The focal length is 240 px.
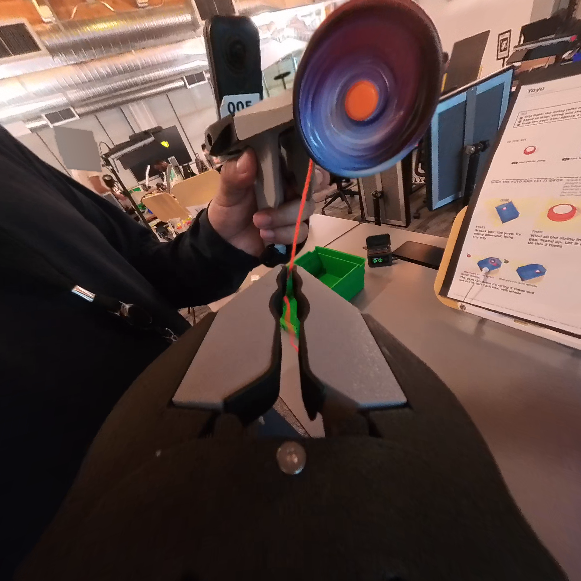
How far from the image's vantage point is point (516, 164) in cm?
46.9

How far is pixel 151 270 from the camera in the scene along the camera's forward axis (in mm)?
334

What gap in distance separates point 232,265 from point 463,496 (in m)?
0.273

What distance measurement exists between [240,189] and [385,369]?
181 millimetres

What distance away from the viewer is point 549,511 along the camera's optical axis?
1.031 feet

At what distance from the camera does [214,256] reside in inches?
11.01

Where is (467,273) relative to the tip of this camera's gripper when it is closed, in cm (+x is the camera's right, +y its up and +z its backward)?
(38.8, 2.3, -38.2)

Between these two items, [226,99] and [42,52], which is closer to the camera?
[226,99]

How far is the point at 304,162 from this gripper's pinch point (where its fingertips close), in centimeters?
7.9

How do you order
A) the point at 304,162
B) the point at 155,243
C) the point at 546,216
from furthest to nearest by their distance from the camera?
the point at 546,216 > the point at 155,243 > the point at 304,162

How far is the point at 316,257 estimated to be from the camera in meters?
0.854

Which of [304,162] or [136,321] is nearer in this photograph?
[304,162]

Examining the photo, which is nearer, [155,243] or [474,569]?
[474,569]

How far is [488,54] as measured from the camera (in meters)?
4.241

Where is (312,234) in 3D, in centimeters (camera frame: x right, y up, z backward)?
(10.7, 26.7, -116.7)

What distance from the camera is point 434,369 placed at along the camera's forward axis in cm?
50.1

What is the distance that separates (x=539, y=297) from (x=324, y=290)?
556 mm

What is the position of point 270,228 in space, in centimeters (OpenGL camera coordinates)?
(-1.8, 5.5, -21.7)

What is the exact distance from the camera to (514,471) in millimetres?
352

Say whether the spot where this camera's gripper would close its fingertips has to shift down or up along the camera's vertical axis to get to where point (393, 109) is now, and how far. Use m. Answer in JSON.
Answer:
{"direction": "up", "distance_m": 0.062}

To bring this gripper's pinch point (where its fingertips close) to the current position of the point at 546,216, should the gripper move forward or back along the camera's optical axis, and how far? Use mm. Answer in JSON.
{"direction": "forward", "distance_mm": 283}

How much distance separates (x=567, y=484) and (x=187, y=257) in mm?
584

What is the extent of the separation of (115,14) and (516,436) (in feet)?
17.725

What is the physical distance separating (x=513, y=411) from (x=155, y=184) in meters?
6.040

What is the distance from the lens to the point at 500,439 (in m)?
0.384

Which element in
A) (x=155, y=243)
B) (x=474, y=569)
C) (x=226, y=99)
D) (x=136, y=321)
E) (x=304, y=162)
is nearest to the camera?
(x=474, y=569)

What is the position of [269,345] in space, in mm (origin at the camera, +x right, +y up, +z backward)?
(-7, -18, -81)
